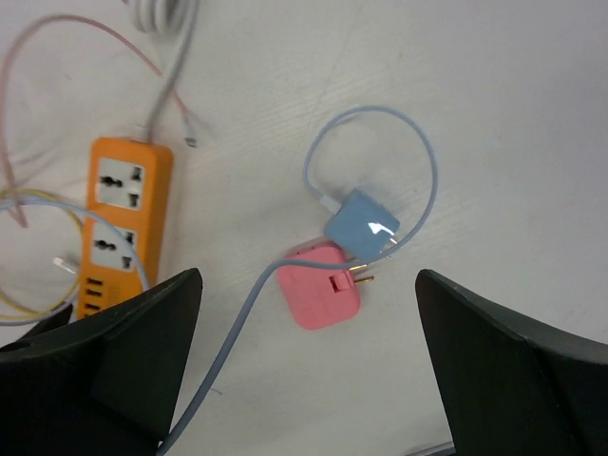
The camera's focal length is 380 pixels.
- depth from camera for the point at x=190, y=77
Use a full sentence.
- The distance from the camera to the point at x=190, y=77 comes out to 281 millimeters.
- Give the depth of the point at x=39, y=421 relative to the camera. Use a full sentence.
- Relative to the camera, the point at x=39, y=421 sits at a depth of 63 millimeters.
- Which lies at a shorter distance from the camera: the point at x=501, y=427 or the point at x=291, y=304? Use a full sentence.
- Between the point at x=501, y=427 and the point at x=291, y=304, the lens is nearest to the point at x=501, y=427.
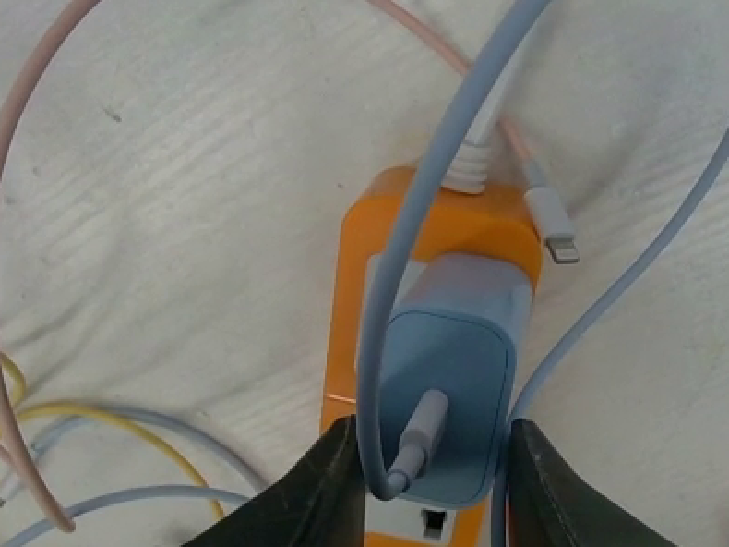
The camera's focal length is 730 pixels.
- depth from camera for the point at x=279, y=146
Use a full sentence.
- The distance from the camera to the point at x=279, y=146 comes out to 205 millimeters.
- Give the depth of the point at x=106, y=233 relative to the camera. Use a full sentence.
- Relative to the camera, the point at x=106, y=233 sits at a depth of 223 millimeters.
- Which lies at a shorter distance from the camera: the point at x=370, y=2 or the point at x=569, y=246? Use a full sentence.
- Between the point at x=370, y=2 and the point at x=569, y=246, the lens is nearest to the point at x=569, y=246.
